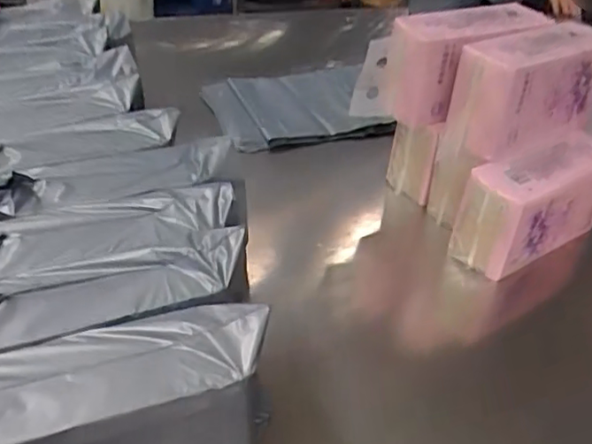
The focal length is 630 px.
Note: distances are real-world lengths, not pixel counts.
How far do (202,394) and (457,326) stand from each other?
0.52m

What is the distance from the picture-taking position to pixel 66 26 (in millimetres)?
973

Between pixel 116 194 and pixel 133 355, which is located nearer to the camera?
pixel 133 355

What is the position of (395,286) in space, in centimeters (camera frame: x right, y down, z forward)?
(15.8, 10.2, 98.8)

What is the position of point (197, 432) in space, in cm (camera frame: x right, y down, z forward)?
(-7.8, 16.7, 50.6)

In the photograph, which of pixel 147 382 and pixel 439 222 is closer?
pixel 147 382

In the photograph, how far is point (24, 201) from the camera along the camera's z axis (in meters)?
0.66

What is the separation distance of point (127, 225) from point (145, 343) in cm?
16.4

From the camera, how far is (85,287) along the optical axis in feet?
1.90

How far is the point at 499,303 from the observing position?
88.8cm

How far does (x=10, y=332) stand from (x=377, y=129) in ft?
2.48

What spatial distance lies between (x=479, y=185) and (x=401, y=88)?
0.23 m

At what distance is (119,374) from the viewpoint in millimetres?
498

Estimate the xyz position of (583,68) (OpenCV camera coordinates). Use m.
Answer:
(0.420, -0.224, 0.896)

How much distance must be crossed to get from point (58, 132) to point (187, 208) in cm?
24.8

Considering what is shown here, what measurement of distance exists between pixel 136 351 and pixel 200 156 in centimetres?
28.4

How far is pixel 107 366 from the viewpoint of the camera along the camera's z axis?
0.50 meters

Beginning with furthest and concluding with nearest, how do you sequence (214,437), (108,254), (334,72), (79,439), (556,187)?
(334,72), (556,187), (108,254), (214,437), (79,439)

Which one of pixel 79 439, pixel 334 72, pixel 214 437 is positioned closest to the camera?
pixel 79 439

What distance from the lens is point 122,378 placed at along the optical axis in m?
0.49

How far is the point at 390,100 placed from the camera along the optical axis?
2.989 feet

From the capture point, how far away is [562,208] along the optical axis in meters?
0.83

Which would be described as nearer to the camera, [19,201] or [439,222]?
[19,201]
